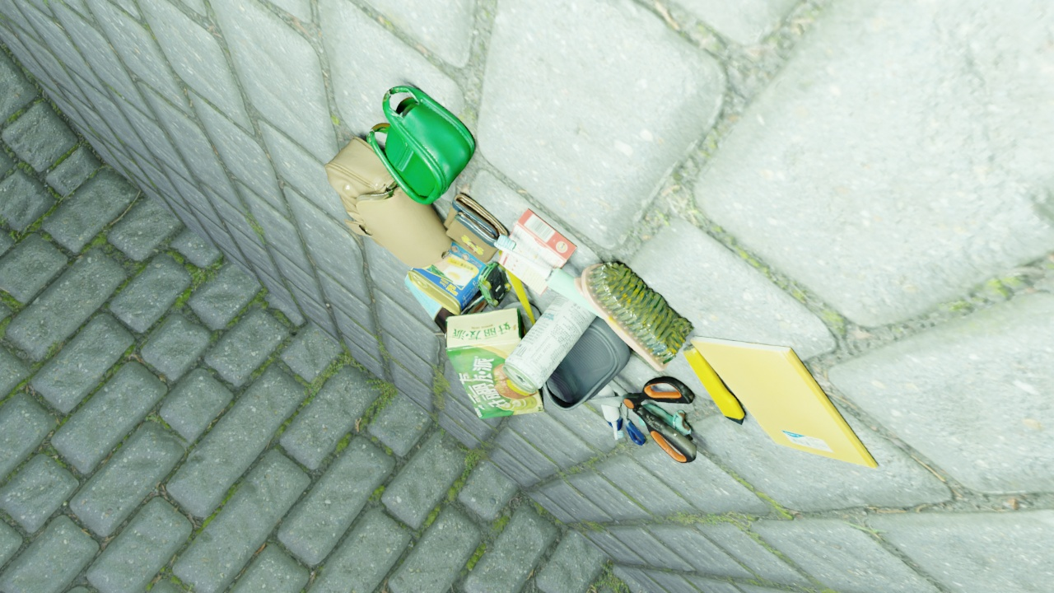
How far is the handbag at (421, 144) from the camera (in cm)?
88.2
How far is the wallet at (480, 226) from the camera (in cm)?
103.6
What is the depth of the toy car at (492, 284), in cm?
114.0
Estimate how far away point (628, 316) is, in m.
0.85
